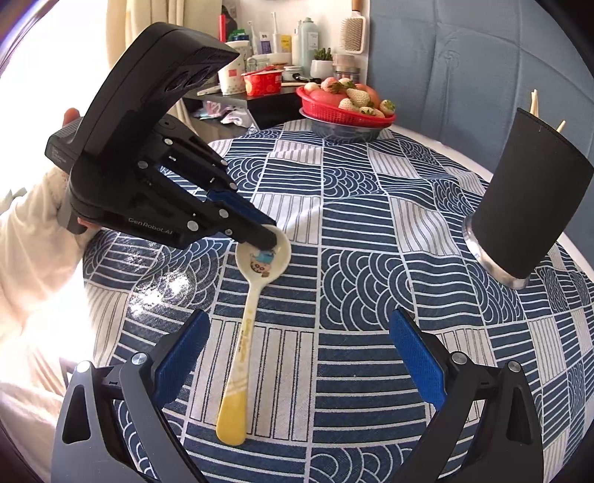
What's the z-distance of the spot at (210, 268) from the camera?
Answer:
The camera is 17.4 centimetres from the spot at (210, 268).
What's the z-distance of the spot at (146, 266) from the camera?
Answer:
The camera is 17.3 centimetres from the spot at (146, 266).
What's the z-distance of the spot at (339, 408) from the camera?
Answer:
The camera is 10.7 centimetres from the spot at (339, 408).
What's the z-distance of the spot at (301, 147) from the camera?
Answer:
The camera is 33.3 centimetres from the spot at (301, 147).
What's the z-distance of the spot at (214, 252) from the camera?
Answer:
The camera is 18.5 centimetres from the spot at (214, 252).
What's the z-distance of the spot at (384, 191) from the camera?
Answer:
The camera is 24.9 centimetres from the spot at (384, 191).
